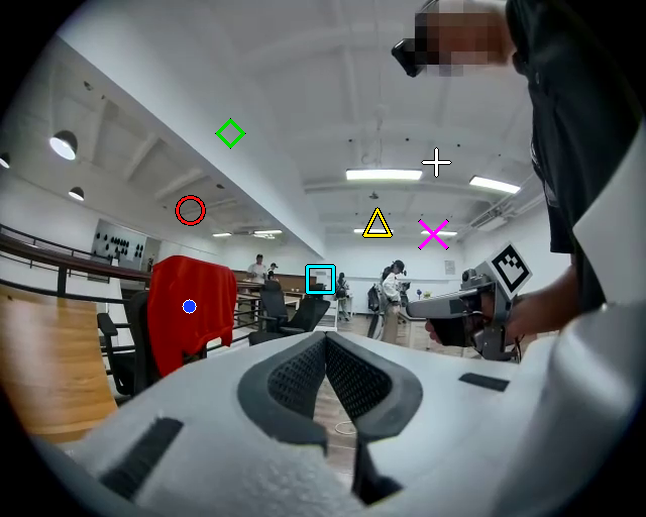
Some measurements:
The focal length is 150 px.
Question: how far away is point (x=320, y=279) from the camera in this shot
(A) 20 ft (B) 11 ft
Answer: (A)

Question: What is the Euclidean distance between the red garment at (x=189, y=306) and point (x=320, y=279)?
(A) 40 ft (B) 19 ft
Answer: (B)

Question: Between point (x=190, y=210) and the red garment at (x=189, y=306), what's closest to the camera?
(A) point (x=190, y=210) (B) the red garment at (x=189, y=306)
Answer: (B)

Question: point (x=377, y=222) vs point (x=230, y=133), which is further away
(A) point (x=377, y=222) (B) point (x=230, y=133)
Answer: (A)

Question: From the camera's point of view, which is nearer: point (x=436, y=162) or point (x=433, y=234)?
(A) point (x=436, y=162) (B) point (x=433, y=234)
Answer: (A)

